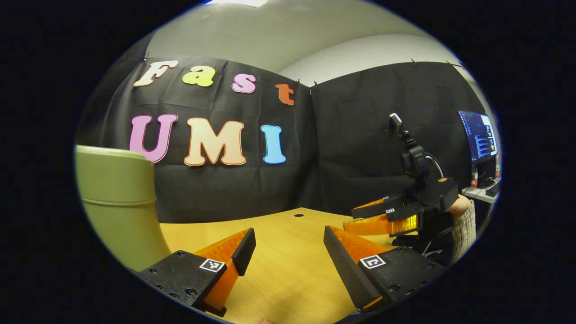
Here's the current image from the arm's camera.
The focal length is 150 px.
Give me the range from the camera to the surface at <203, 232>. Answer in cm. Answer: Estimated at 44.0 cm.
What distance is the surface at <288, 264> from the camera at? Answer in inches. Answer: Around 10.9 in.
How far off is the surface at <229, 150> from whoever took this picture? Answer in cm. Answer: Estimated at 72.3 cm.
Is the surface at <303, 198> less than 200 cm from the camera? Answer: yes
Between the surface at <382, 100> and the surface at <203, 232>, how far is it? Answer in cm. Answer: Around 133.7 cm, point to point.
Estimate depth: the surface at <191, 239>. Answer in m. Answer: Depth: 0.354 m.
